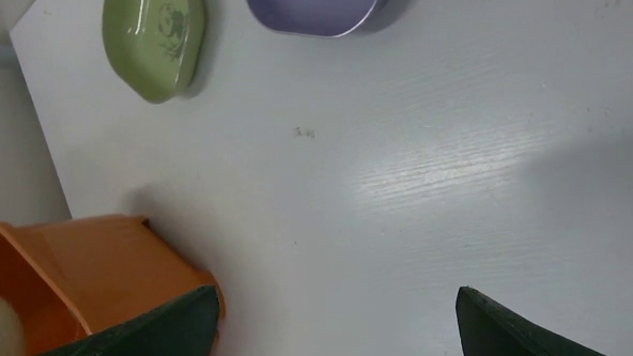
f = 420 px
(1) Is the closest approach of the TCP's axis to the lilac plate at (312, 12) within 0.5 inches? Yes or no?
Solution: no
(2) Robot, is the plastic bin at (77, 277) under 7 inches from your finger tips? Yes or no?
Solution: no
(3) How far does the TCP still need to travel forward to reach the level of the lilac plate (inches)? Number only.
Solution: 11.6
